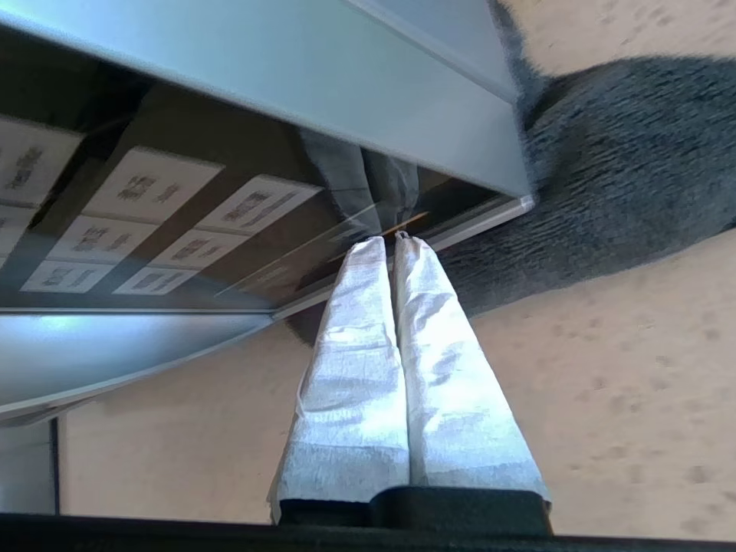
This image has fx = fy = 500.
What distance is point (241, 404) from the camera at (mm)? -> 237 mm from the camera.
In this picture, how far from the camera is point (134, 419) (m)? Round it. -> About 0.32 m.
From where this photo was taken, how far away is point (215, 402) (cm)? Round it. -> It's about 25 cm away.
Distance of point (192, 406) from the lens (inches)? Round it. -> It's 11 in away.
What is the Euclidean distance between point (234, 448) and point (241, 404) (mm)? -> That's roughly 23 mm.
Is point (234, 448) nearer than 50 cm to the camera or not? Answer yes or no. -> Yes.
